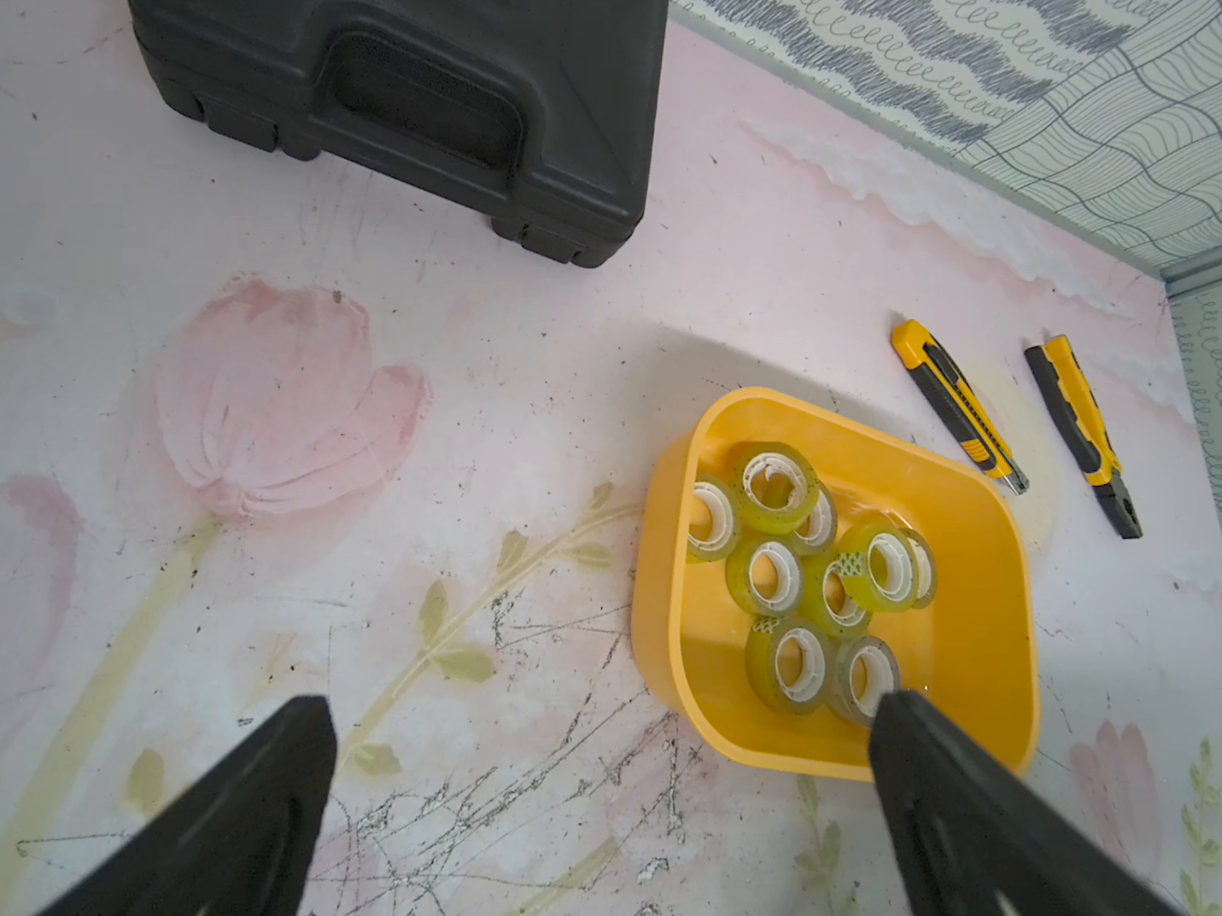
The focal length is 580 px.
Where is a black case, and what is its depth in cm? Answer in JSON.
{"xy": [440, 43], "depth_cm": 27.1}
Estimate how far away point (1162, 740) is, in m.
0.459
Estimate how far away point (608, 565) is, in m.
0.308
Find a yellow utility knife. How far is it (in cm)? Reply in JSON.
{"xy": [930, 363], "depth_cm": 43.3}
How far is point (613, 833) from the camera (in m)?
0.275
